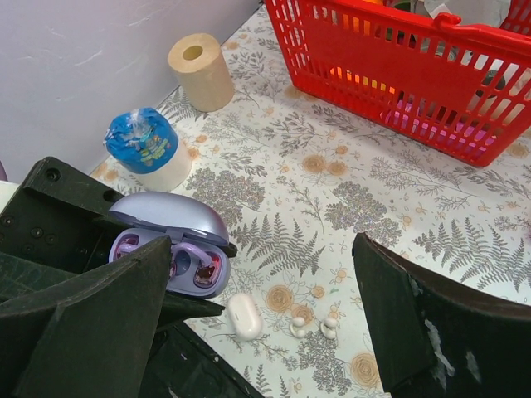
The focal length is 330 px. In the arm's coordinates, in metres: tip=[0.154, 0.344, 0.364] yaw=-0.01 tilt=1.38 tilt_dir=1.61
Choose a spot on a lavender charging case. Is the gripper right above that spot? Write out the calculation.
Lavender charging case: pixel (179, 217)
Where the gripper would land: (318, 335)
Error right in the picture ≈ -0.037 m
Error up in the picture ≈ 0.012 m
Picture right, in the arm's axes = (cos(yaw), sin(yaw)) = (cos(-0.01), sin(-0.01)) = (1.000, -0.010)
Picture up, in the arm's axes = (-sin(yaw), cos(yaw)) = (0.010, 1.000)
Move = error right · picture right + error up · picture up = -0.037 · (1.000, -0.010) + 0.012 · (0.010, 1.000) = (-0.037, 0.012) m
Target = tip + move = (0.154, 0.344) + (-0.037, 0.012) = (0.117, 0.356) m
Distance to move = √((-0.037)² + 0.012²) = 0.039 m
Lined up (within 0.02 m)? 0.039 ≥ 0.02, so no
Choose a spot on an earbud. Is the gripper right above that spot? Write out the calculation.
Earbud: pixel (328, 325)
Where the gripper would land: (318, 335)
Error right in the picture ≈ 0.016 m
Error up in the picture ≈ 0.011 m
Picture right, in the arm's axes = (cos(yaw), sin(yaw)) = (cos(-0.01), sin(-0.01)) = (1.000, -0.010)
Picture up, in the arm's axes = (-sin(yaw), cos(yaw)) = (0.010, 1.000)
Move = error right · picture right + error up · picture up = 0.016 · (1.000, -0.010) + 0.011 · (0.010, 1.000) = (0.016, 0.011) m
Target = tip + move = (0.154, 0.344) + (0.016, 0.011) = (0.170, 0.355) m
Distance to move = √(0.016² + 0.011²) = 0.019 m
Lined up (within 0.02 m)? 0.019 < 0.02, so yes
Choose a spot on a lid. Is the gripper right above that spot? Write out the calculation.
Lid: pixel (164, 211)
Where the gripper would land: (318, 335)
Error right in the picture ≈ -0.045 m
Error up in the picture ≈ 0.015 m
Picture right, in the arm's axes = (cos(yaw), sin(yaw)) = (cos(-0.01), sin(-0.01)) = (1.000, -0.010)
Picture up, in the arm's axes = (-sin(yaw), cos(yaw)) = (0.010, 1.000)
Move = error right · picture right + error up · picture up = -0.045 · (1.000, -0.010) + 0.015 · (0.010, 1.000) = (-0.045, 0.015) m
Target = tip + move = (0.154, 0.344) + (-0.045, 0.015) = (0.109, 0.359) m
Distance to move = √((-0.045)² + 0.015²) = 0.047 m
Lined up (within 0.02 m)? 0.047 ≥ 0.02, so no
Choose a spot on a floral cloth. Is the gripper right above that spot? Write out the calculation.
Floral cloth: pixel (297, 173)
Where the gripper would land: (318, 335)
Error right in the picture ≈ -0.018 m
Error up in the picture ≈ 0.265 m
Picture right, in the arm's axes = (cos(yaw), sin(yaw)) = (cos(-0.01), sin(-0.01)) = (1.000, -0.010)
Picture up, in the arm's axes = (-sin(yaw), cos(yaw)) = (0.010, 1.000)
Move = error right · picture right + error up · picture up = -0.018 · (1.000, -0.010) + 0.265 · (0.010, 1.000) = (-0.015, 0.265) m
Target = tip + move = (0.154, 0.344) + (-0.015, 0.265) = (0.139, 0.609) m
Distance to move = √((-0.015)² + 0.265²) = 0.265 m
Lined up (within 0.02 m)? 0.265 ≥ 0.02, so no
